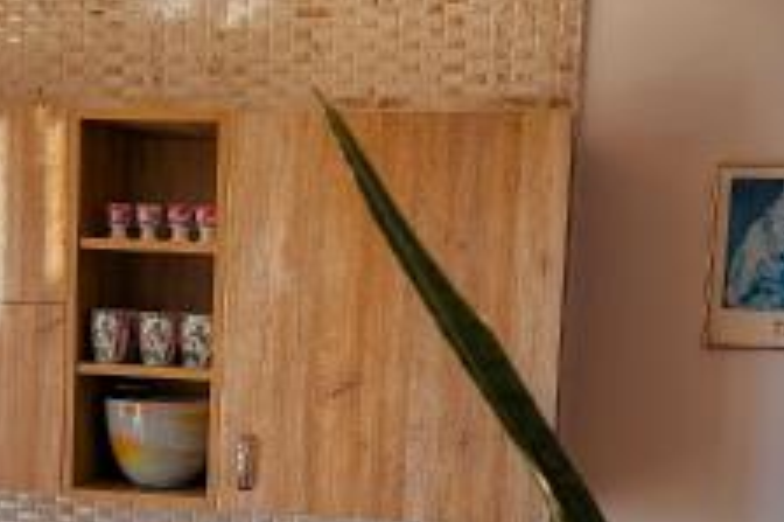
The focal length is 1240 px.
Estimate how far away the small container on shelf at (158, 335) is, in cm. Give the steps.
Opposite edges: (156, 310), (156, 366)
Real span ≈ 9.0 cm
Span in the image = 366 - 310 = 56 px
Depth = focal length * real span / span in the image = 1240 * 9.0 / 56 = 199.3 cm
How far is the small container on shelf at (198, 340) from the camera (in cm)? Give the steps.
Opposite edges: (196, 312), (195, 369)
Real span ≈ 9.0 cm
Span in the image = sqrt((196 - 195)^2 + (369 - 312)^2) = 57 px
Depth = focal length * real span / span in the image = 1240 * 9.0 / 57 = 195.8 cm
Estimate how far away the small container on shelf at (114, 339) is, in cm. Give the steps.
Opposite edges: (111, 307), (111, 364)
Real span ≈ 9.1 cm
Span in the image = 364 - 307 = 57 px
Depth = focal length * real span / span in the image = 1240 * 9.1 / 57 = 198.0 cm
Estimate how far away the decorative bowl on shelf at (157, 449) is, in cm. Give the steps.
Opposite edges: (107, 440), (208, 440)
Real span ≈ 16.1 cm
Span in the image = 208 - 107 = 101 px
Depth = focal length * real span / span in the image = 1240 * 16.1 / 101 = 197.7 cm
